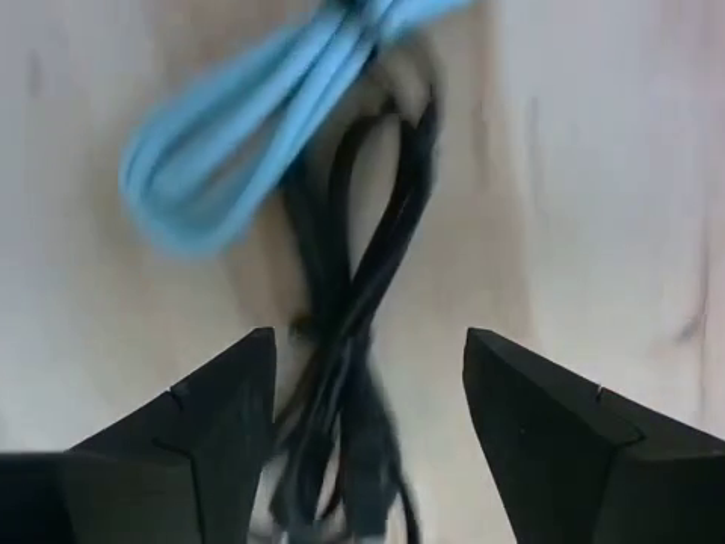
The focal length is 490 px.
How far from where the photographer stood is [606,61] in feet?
0.36

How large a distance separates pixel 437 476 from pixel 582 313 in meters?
0.06

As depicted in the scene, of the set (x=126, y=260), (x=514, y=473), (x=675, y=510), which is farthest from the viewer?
(x=126, y=260)

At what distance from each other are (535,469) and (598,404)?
1.5 centimetres

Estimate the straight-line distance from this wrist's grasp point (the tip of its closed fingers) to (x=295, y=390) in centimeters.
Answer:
2.6

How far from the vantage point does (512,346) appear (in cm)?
9.7

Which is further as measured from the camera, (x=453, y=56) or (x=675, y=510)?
(x=453, y=56)

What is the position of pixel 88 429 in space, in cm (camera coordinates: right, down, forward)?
(-6.9, 4.0, 11.9)

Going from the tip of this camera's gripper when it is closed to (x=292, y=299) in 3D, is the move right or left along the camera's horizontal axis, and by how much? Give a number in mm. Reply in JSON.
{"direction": "left", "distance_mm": 21}

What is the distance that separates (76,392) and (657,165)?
14.9 centimetres

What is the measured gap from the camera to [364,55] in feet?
0.31

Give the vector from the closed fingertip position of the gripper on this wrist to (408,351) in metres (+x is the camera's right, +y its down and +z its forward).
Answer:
(0.007, 0.001, 0.014)

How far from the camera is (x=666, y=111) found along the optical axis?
0.12 metres

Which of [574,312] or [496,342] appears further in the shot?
[574,312]

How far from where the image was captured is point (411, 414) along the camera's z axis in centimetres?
12.8

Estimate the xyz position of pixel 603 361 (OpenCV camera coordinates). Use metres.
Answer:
(0.062, 0.023, 0.131)

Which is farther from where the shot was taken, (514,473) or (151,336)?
(151,336)

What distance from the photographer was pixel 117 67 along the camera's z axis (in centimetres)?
9.8

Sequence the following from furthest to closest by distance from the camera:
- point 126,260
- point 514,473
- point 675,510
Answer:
point 126,260
point 514,473
point 675,510

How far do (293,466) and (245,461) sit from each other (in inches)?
1.69

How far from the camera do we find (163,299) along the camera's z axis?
4.42 inches

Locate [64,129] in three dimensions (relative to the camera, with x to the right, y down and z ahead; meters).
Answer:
(-0.063, -0.030, 0.100)

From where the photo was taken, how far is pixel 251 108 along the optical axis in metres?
0.09

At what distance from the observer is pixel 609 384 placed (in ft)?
0.43

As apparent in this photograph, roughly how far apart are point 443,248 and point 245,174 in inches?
1.91

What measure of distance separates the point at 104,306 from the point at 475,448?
0.10m

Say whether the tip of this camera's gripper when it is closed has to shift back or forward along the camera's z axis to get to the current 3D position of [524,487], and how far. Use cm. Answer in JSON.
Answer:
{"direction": "back", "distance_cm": 2.6}
